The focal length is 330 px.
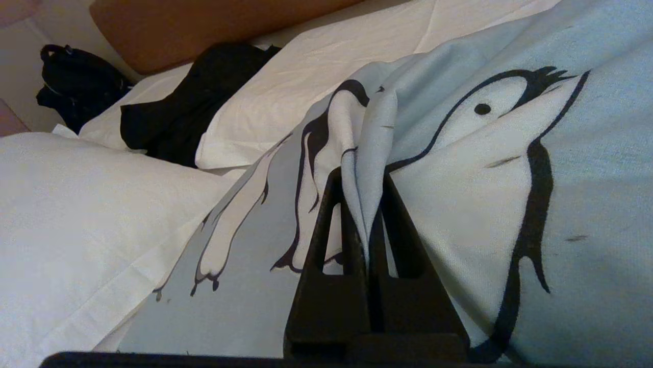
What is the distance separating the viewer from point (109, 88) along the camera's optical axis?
141.0cm

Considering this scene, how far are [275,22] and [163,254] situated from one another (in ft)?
2.28

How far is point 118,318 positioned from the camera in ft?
1.38

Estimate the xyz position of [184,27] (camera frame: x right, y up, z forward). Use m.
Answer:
(-0.447, 0.509, 1.037)

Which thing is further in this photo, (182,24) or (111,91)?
(111,91)

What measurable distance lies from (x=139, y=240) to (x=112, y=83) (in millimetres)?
1257

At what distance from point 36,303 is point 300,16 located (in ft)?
2.57

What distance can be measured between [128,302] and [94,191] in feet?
0.64

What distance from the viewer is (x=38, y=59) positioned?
4.750 feet

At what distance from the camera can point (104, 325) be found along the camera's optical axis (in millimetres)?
410

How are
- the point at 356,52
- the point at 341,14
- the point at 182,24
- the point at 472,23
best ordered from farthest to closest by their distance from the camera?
the point at 182,24 → the point at 341,14 → the point at 356,52 → the point at 472,23

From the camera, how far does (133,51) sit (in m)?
1.23

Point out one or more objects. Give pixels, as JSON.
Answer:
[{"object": "penguin pillow", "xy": [587, 193]}]

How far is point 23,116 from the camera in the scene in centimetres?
149.6

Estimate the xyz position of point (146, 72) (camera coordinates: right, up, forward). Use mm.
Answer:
(-710, 459, 1298)

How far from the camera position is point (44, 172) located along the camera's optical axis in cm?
56.9

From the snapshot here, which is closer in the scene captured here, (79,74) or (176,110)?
(176,110)

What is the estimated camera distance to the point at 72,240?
442 millimetres
